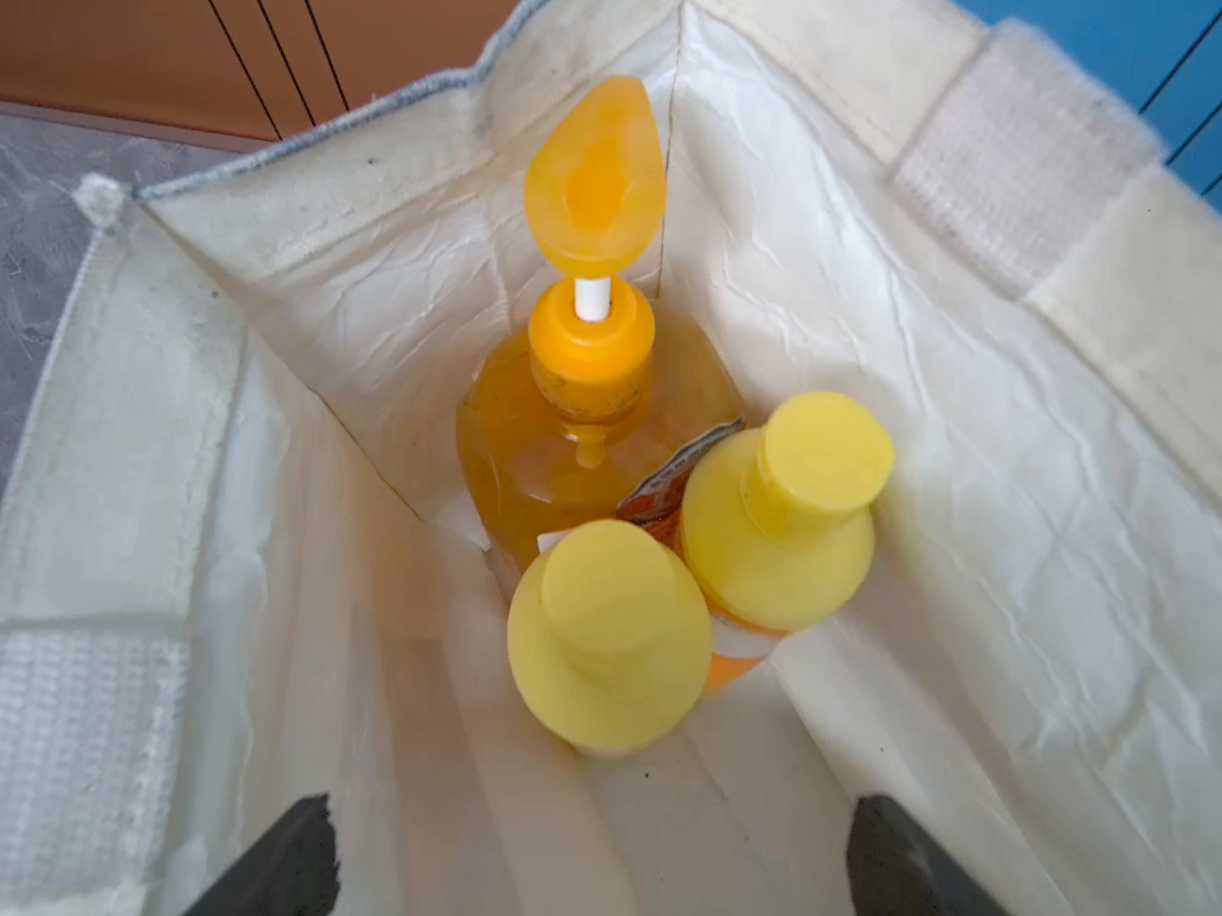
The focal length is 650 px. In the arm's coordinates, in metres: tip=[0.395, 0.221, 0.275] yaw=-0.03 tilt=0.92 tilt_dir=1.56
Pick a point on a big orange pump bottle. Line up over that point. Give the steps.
Big orange pump bottle: at (567, 458)
Where the gripper would land: (607, 814)
Gap right in the picture ≈ -0.012 m
Gap up in the picture ≈ 0.092 m
Picture right, in the arm's axes = (cos(yaw), sin(yaw)) = (cos(-0.03), sin(-0.03)) = (1.000, -0.030)
Picture up, in the arm's axes = (-sin(yaw), cos(yaw)) = (0.030, 1.000)
Move = gap right × picture right + gap up × picture up = -0.012 × (1.000, -0.030) + 0.092 × (0.030, 1.000) = (-0.009, 0.092) m
Goal = tip + move = (0.395, 0.221) + (-0.009, 0.092) = (0.386, 0.313) m
Distance to move = √((-0.009)² + 0.092²) = 0.092 m
Lined up before moving (within 0.02 m)? 0.092 ≥ 0.02, so no
